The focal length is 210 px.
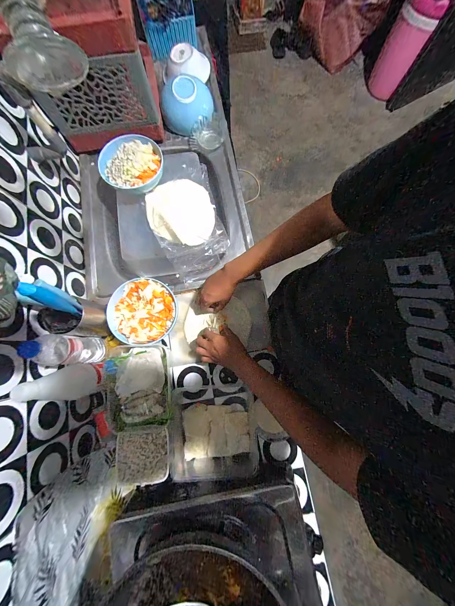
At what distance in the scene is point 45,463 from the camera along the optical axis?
1.362 ft

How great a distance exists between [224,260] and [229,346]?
10.54 inches

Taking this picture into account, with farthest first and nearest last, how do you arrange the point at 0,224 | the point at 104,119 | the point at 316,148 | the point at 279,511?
the point at 316,148, the point at 104,119, the point at 279,511, the point at 0,224

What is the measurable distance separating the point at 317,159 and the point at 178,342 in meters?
1.901

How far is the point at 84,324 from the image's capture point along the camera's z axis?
1.613 ft

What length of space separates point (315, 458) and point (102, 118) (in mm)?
971

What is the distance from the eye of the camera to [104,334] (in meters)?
0.589

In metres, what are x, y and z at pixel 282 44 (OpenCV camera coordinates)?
(0.485, -2.263, 1.874)

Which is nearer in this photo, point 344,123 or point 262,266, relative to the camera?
point 262,266

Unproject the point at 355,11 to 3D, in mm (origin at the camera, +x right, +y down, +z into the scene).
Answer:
(958, -2184, 1599)

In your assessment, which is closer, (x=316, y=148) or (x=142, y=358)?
(x=142, y=358)

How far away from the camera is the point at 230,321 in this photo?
0.605m

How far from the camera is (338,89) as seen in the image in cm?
198.0

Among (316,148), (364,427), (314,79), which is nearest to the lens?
(364,427)

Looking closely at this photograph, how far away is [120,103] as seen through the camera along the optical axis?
595 millimetres

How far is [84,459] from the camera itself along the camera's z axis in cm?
50.7

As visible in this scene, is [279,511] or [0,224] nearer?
[0,224]

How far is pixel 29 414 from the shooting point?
1.303 ft

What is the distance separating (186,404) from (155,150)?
737mm

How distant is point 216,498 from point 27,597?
30.6 centimetres

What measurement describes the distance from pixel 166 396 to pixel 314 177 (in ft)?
6.621

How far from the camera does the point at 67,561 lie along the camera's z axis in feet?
1.376

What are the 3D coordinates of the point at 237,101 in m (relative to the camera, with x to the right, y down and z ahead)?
(0.087, -1.698, 1.801)
